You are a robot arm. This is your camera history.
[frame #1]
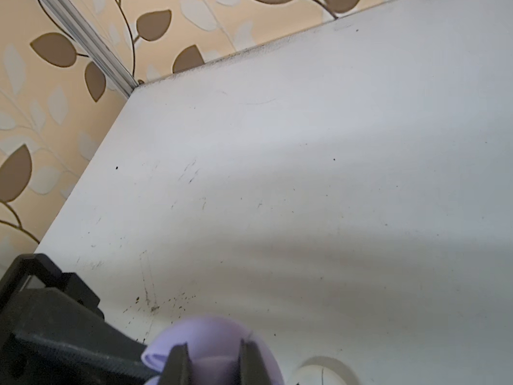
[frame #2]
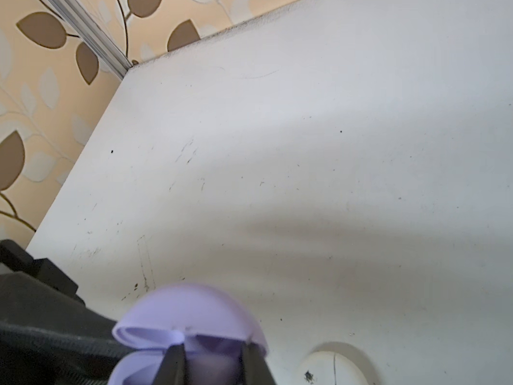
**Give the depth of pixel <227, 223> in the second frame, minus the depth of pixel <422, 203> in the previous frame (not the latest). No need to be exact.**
5 centimeters

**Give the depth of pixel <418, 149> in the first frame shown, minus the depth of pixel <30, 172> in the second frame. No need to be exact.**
-26 centimeters

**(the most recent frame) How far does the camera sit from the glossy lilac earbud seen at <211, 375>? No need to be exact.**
9 centimeters

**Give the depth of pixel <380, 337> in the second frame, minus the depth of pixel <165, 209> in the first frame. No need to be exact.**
-21 centimeters

